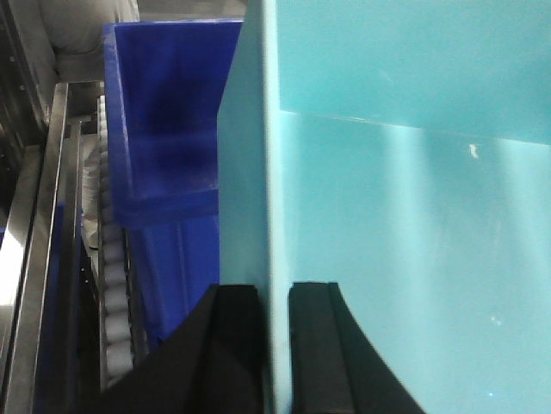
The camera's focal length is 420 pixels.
Which of the light cyan blue bin near (x=413, y=260) and the spot at pixel (x=34, y=181) is at the front, depth-wise? the light cyan blue bin near (x=413, y=260)
Estimate depth: the spot at pixel (x=355, y=244). A rough figure will do. Write numbers in words. eight inches
How far off is the spot at pixel (x=339, y=356) from whoever took this picture? A rough figure will do. Write numbers in words. three inches
Estimate the real-world distance between the spot at pixel (x=34, y=181) and the light cyan blue bin near (x=413, y=260). A rough figure will do. Write numbers in words. twenty-two inches
Which of these is closer to the viewer: the spot at pixel (x=212, y=49) or the spot at pixel (x=157, y=228)? the spot at pixel (x=157, y=228)
Which is closer to the camera if you compare the spot at pixel (x=248, y=185) and the spot at pixel (x=290, y=273)? the spot at pixel (x=248, y=185)
